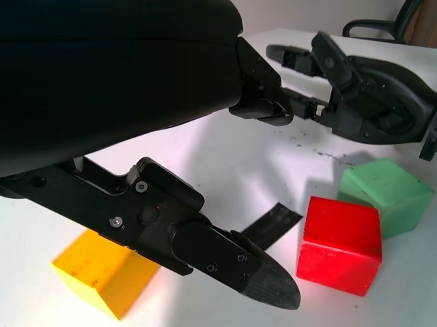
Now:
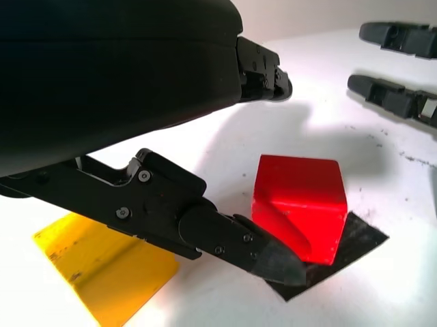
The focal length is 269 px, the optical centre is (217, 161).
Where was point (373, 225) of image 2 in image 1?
[292, 210]
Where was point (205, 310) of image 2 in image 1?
[179, 293]
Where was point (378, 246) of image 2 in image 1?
[295, 226]
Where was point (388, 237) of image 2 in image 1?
[301, 218]
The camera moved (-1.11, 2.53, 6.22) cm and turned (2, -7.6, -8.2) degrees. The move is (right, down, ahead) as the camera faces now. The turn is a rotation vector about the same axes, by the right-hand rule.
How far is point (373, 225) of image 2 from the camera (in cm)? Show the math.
In image 1: (292, 210)
Lens distortion: small
Corrected for the turn = (292, 210) rotated by (-2, 7.6, 8.2) degrees = (324, 236)
Parallax in x = 324 - 373 = -49 px
Pixels from centre = 324 - 217 = 107 px
Depth = (focal length × move right - pixels from centre × move ahead) / parallax = (269 × (-1.11) - 107 × 6.22) / (-49) = (-298.59 - 665.54) / (-49) = -964.13 / (-49) = 19.7 cm
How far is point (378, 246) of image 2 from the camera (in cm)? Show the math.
In image 1: (295, 226)
Lens distortion: small
Corrected for the turn = (295, 226) rotated by (-2, 7.6, 8.2) degrees = (325, 253)
Parallax in x = 325 - 378 = -53 px
Pixels from centre = 325 - 217 = 108 px
Depth = (focal length × move right - pixels from centre × move ahead) / parallax = (269 × (-1.11) - 108 × 6.22) / (-53) = (-298.59 - 671.76) / (-53) = -970.35 / (-53) = 18.3 cm
